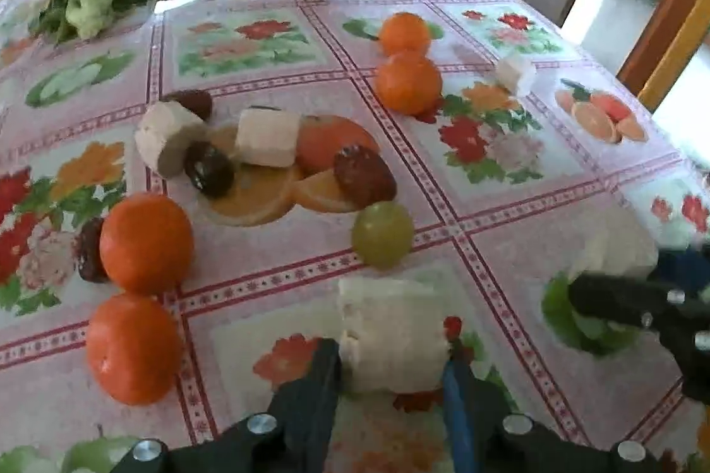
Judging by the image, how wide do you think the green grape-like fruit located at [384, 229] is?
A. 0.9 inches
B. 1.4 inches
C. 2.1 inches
A
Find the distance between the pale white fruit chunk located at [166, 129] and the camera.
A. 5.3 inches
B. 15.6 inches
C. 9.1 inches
A
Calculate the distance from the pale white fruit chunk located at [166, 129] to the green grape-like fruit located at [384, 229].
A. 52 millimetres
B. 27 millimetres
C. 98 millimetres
C
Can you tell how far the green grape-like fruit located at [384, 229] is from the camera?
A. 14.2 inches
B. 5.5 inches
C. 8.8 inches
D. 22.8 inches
B
